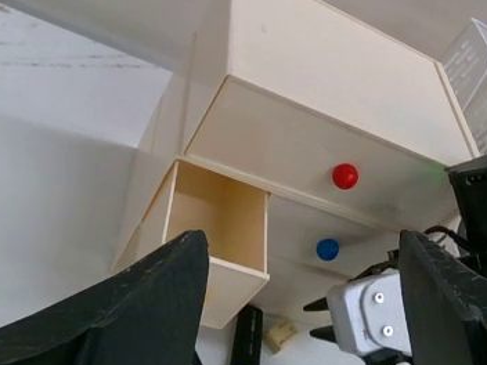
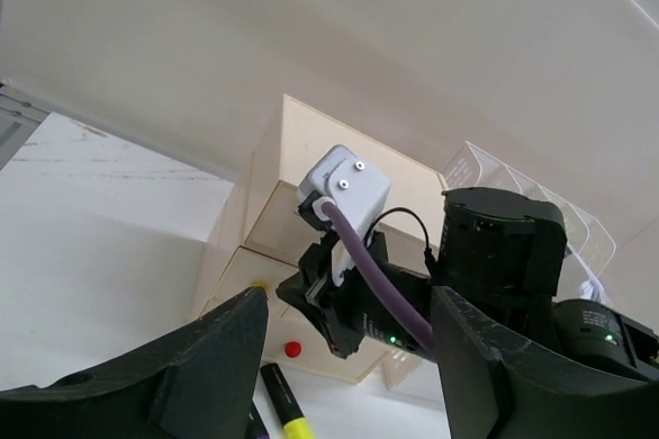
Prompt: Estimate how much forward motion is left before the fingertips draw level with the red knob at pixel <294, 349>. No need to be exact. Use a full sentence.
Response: The forward distance from the fingertips along the approach axis to the red knob at pixel <294, 349> is 6 inches.

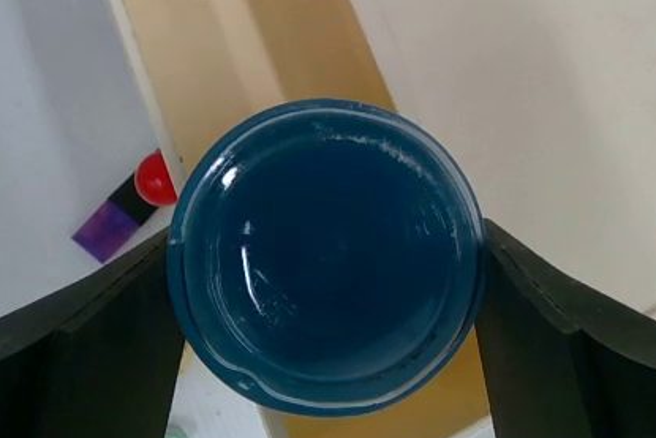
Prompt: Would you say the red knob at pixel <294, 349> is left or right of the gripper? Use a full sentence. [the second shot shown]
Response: To grasp the red knob at pixel <294, 349>, the jaws have to slide left.

